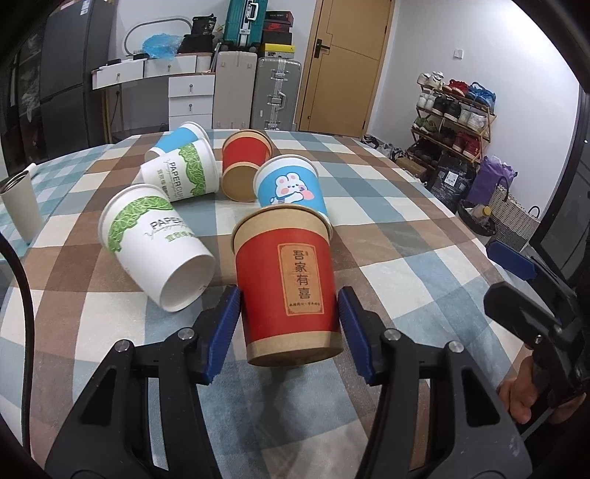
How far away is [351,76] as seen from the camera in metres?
2.20

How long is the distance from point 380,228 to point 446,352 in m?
0.24

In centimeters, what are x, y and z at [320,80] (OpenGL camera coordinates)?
(34.2, 176.5, -213.2)

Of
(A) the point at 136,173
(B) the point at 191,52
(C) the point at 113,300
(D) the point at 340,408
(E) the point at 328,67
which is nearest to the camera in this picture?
(D) the point at 340,408

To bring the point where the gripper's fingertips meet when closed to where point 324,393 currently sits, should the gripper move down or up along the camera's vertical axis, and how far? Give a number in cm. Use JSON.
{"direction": "down", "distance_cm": 7.6}

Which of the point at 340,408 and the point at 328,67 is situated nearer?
the point at 340,408

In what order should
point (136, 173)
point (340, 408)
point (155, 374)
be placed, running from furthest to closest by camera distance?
point (136, 173) > point (340, 408) > point (155, 374)

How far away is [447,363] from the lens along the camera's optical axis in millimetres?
59

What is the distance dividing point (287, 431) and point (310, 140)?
58.8 cm

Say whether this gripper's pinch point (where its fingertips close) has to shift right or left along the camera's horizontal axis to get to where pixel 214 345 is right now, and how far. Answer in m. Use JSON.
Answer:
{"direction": "left", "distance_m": 0.029}

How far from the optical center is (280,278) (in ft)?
0.39

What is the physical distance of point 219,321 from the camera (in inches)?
3.52

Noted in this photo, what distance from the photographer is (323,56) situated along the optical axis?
195.4 cm

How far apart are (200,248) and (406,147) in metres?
2.70

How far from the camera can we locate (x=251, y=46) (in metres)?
1.31

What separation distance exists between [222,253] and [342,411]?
0.18m

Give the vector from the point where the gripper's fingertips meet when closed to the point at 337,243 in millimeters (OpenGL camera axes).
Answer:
(54, 26, -124)

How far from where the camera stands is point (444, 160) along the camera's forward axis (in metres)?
1.45

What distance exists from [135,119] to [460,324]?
2.61 metres

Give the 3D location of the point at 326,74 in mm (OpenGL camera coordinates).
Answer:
(417, 1848, -2106)

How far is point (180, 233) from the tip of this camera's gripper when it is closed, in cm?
8.8

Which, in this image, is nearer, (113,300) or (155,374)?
(155,374)

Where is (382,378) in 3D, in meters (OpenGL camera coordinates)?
(0.033, -0.052, -0.065)

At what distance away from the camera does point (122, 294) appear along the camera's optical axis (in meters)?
0.16

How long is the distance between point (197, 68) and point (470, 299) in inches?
77.33

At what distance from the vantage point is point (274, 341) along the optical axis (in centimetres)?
10.4

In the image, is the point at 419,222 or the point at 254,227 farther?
the point at 419,222
